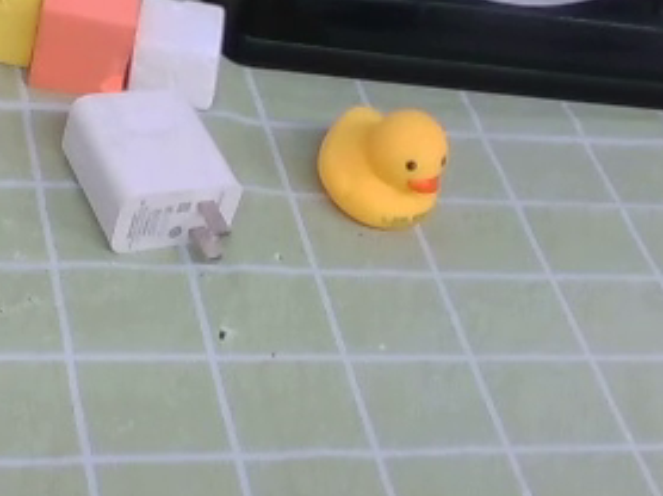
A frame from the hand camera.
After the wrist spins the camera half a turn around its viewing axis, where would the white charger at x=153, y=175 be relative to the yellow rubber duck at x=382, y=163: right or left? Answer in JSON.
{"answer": "right"}
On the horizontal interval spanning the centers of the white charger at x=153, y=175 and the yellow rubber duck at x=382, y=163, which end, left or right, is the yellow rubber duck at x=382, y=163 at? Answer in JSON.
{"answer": "right"}
